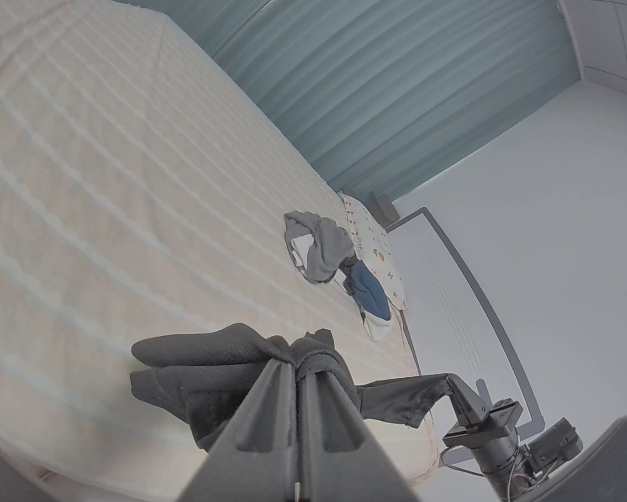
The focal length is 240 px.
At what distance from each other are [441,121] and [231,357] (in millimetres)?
1968

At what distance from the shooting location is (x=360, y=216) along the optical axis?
1371 millimetres

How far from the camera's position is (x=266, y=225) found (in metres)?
0.60

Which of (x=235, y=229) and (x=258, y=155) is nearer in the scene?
(x=235, y=229)

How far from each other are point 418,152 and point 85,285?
6.450 feet

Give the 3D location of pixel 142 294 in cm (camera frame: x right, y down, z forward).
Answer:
(-21.6, 5.8, 25.5)

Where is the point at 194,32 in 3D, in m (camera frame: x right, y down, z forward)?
(-0.715, -1.355, 1.007)

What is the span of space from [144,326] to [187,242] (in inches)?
6.32

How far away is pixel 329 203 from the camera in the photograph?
4.081ft

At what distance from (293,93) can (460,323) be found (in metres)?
1.63

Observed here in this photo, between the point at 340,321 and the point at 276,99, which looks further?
the point at 276,99

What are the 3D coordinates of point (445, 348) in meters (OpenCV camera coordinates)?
(0.620, 0.458, 1.002)

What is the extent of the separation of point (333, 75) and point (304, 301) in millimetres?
1427

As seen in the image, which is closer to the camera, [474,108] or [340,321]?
[340,321]

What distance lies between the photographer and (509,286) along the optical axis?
3.167 feet

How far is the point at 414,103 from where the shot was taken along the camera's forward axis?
139.9 cm

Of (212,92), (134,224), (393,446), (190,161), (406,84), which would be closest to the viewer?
(134,224)

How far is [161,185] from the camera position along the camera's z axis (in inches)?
14.11

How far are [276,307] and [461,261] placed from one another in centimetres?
116.0

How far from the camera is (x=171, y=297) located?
0.29 meters

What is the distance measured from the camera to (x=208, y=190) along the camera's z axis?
1.520 ft

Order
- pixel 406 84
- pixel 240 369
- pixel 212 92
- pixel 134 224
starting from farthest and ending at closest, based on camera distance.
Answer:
1. pixel 406 84
2. pixel 212 92
3. pixel 134 224
4. pixel 240 369

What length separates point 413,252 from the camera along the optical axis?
145.7 centimetres
